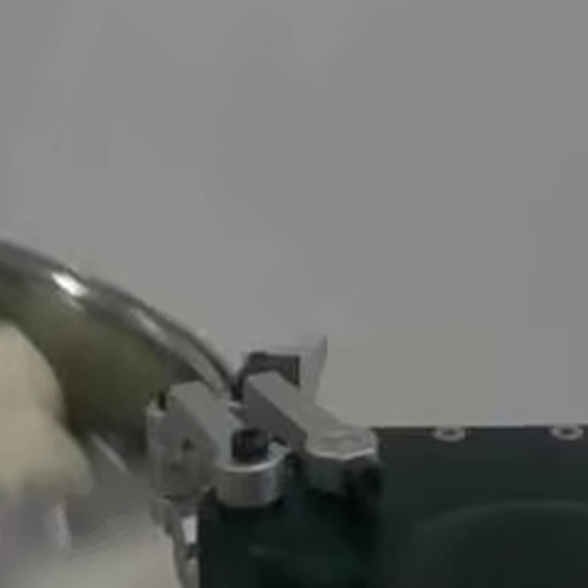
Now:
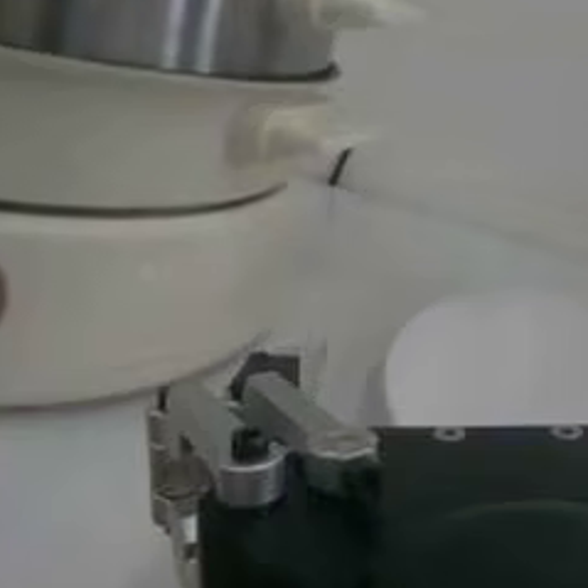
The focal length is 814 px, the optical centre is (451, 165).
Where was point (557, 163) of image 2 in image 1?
out of view
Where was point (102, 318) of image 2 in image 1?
out of view
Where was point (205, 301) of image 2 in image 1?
out of view
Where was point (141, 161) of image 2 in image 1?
out of view
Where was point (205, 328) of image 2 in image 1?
out of view
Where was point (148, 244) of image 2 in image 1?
out of view
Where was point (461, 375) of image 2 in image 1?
out of view
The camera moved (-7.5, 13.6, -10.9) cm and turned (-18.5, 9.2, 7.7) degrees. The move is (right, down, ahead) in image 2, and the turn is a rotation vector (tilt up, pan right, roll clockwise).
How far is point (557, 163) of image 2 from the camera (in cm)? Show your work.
Same point in image 1: out of view, so can't triangulate
Estimated depth ≈ 72.0 cm
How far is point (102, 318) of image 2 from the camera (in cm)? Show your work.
Same point in image 1: out of view, so can't triangulate
Estimated depth ≈ 31.2 cm
